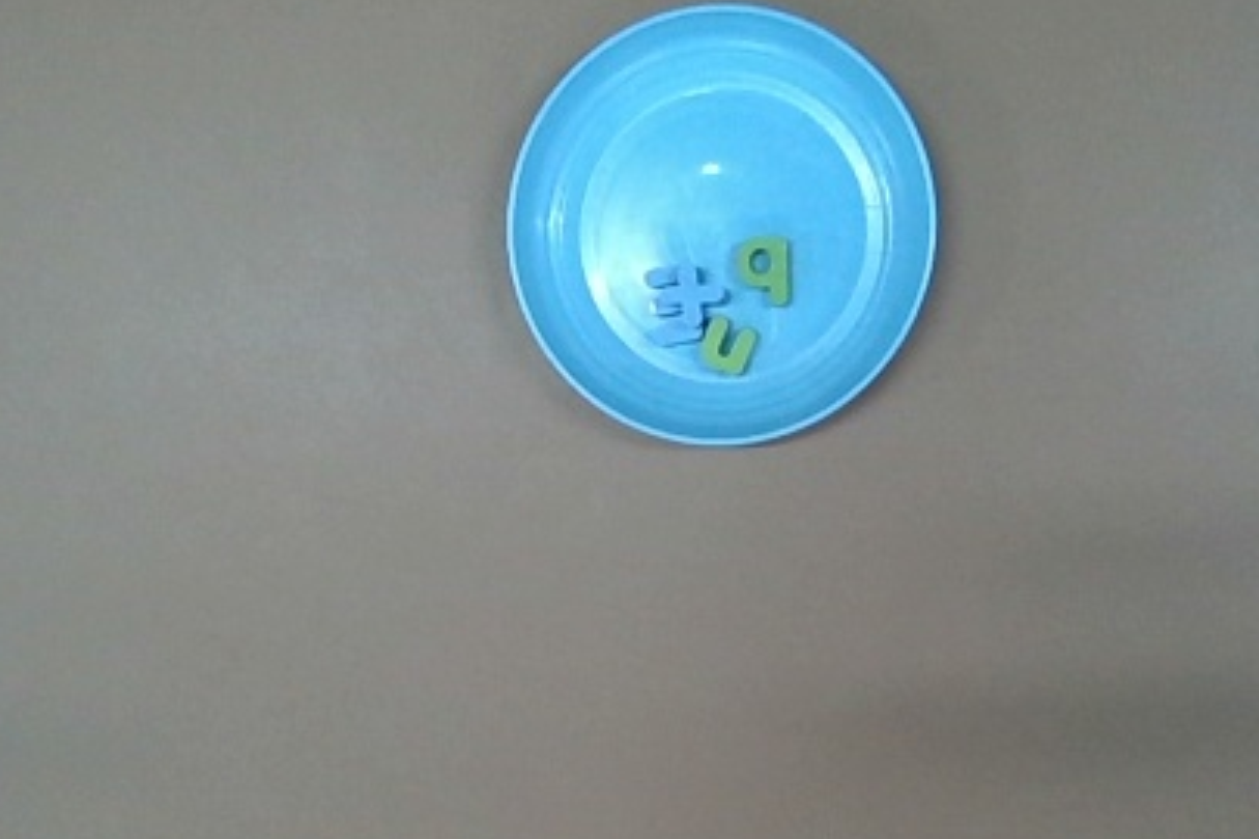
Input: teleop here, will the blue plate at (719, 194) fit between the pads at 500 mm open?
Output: yes
